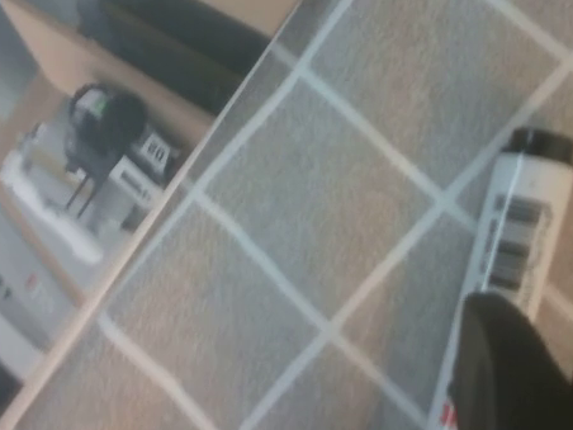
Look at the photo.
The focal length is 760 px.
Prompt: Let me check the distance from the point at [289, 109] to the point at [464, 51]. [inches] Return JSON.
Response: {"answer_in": 1.6}

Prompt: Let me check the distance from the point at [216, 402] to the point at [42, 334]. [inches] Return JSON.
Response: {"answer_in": 1.9}

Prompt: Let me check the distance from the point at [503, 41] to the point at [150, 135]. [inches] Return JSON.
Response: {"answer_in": 3.4}

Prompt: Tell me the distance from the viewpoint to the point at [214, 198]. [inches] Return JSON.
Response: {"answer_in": 7.3}

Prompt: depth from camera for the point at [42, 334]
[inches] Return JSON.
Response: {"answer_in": 7.7}

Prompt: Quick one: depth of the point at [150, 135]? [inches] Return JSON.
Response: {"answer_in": 7.4}

